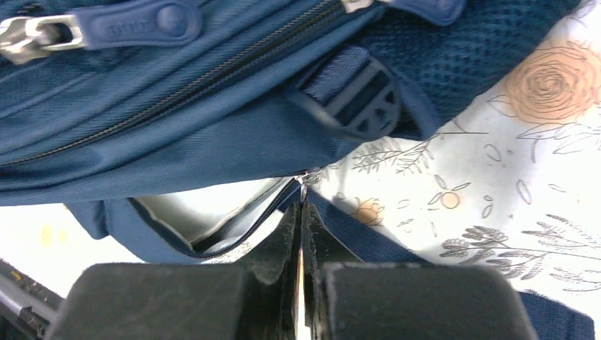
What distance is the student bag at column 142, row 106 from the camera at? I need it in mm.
90 millimeters.
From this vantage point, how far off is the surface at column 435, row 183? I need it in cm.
Around 17.5 centimeters.
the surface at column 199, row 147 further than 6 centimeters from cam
Yes.
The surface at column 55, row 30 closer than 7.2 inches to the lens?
Yes.
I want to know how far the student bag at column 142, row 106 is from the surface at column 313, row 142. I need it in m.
Roughly 0.060 meters in a straight line.
